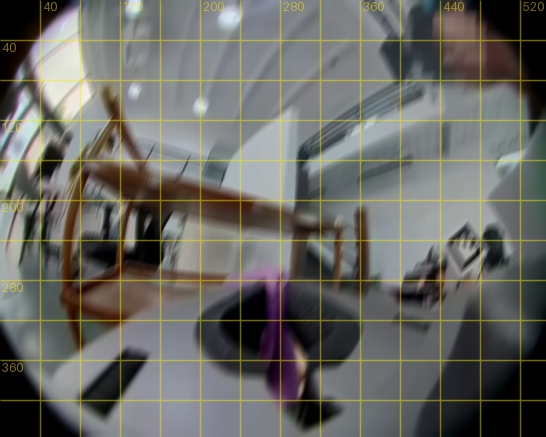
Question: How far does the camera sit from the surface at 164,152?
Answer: 11.3 ft

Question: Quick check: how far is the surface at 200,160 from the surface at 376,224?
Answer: 18.7 ft

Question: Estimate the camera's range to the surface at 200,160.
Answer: 13.6 ft

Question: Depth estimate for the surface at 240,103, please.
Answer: 12.8 ft

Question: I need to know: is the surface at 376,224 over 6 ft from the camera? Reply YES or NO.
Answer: YES

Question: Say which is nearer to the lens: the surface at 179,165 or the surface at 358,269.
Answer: The surface at 358,269

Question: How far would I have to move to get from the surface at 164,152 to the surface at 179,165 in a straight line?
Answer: 2.7 ft

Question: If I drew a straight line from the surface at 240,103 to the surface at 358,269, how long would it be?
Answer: 20.1 ft

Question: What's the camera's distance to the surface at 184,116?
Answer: 12.3 ft

